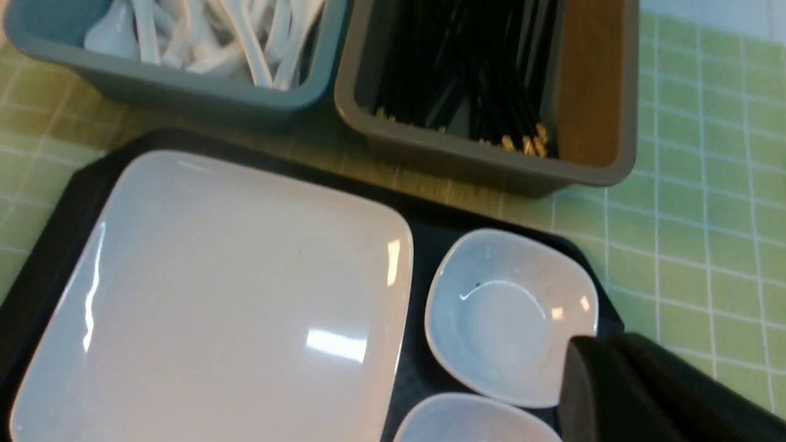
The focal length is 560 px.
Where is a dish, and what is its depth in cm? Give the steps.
Location: (509, 314)
Edges: (471, 389), (545, 246)
Size in pixels = sqrt((545 - 471)^2 + (389 - 246)^2) = 161 px
Physical size: about 12.9 cm
Depth = focal length * physical size / size in pixels = 560 * 12.9 / 161 = 44.9 cm
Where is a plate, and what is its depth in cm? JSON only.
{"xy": [208, 307], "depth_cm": 41.8}
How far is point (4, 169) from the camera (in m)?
0.443
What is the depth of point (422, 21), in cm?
54.8
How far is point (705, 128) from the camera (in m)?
0.556
